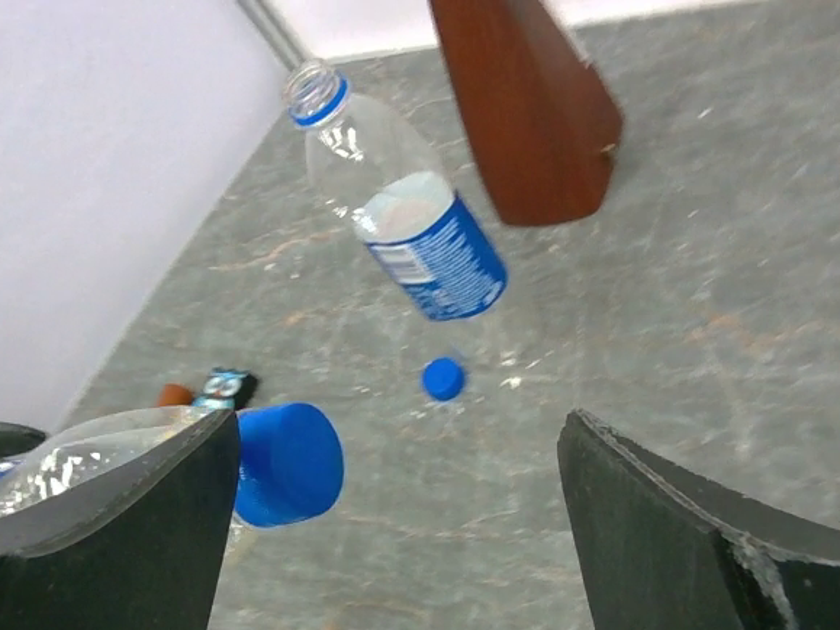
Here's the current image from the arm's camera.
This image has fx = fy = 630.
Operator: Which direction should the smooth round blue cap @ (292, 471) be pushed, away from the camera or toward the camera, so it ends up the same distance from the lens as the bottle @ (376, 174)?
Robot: away from the camera
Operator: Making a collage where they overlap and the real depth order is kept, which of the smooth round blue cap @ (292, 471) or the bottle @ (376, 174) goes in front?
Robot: the smooth round blue cap
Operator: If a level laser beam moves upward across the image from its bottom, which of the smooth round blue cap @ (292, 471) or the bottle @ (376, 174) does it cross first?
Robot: the smooth round blue cap
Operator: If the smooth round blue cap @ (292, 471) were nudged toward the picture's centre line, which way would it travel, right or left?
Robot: right
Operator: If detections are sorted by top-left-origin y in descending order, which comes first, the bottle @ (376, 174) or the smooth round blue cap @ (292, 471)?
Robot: the smooth round blue cap
